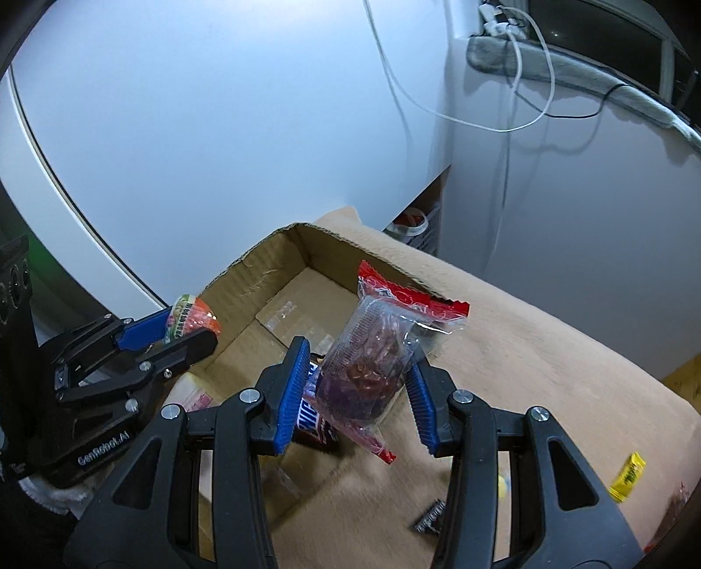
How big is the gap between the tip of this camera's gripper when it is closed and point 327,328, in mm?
101

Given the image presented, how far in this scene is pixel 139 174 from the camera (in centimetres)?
15.4

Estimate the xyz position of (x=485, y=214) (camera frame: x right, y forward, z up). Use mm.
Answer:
(334, 611, 159)

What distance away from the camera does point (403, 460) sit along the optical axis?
156 millimetres

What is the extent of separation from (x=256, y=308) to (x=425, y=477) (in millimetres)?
206

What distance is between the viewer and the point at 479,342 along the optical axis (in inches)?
7.78

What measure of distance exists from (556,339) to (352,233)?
0.238 metres

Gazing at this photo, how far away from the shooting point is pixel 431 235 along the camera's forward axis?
739mm

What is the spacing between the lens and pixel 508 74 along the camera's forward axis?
0.322m

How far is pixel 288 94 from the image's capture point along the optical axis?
22.1 cm

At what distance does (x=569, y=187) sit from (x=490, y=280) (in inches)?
15.75

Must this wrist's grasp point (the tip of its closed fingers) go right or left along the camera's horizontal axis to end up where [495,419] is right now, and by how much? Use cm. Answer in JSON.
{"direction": "right", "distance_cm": 4.3}

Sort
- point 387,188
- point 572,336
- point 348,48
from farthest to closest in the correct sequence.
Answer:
point 387,188, point 348,48, point 572,336

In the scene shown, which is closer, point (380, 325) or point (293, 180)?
point (380, 325)

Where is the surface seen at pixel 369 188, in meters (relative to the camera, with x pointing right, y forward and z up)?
(0.027, 0.398, 0.137)

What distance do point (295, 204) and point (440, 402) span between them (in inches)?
11.03

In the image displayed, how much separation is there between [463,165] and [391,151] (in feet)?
0.888

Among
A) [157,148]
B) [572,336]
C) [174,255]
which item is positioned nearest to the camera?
[157,148]

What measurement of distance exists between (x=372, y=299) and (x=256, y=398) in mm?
55

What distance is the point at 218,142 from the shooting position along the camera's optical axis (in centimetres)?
19.7

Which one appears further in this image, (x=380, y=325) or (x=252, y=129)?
(x=252, y=129)

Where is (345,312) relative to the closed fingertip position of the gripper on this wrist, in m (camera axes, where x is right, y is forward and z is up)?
(-0.007, 0.105, 0.006)

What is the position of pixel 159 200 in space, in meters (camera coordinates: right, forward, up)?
(-0.163, 0.179, 0.065)

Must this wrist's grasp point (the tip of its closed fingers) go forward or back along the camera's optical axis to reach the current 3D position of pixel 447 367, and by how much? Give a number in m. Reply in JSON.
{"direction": "forward", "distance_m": 0.063}

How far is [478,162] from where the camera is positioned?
1.732ft

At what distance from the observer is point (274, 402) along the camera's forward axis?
74 mm

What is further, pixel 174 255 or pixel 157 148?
pixel 174 255
